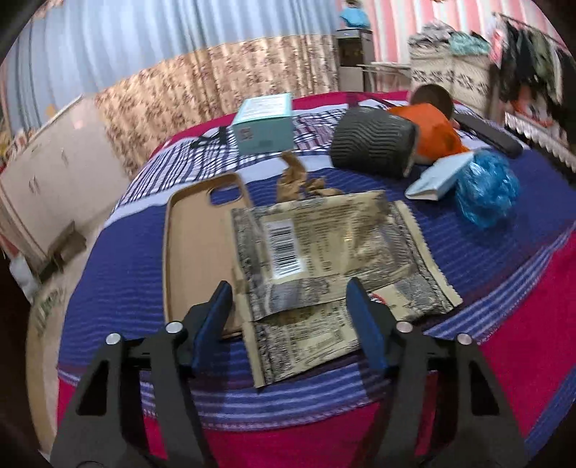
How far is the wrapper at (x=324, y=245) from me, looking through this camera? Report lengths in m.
Approximately 0.124 metres.
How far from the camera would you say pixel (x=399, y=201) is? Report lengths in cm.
Roughly 14.2 centimetres.
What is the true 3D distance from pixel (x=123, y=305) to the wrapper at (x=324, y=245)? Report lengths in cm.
It's about 15.2 centimetres.
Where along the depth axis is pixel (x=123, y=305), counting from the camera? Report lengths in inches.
Close to 5.0 inches.
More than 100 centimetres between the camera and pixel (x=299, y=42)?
yes
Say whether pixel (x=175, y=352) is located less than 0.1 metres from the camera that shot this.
yes
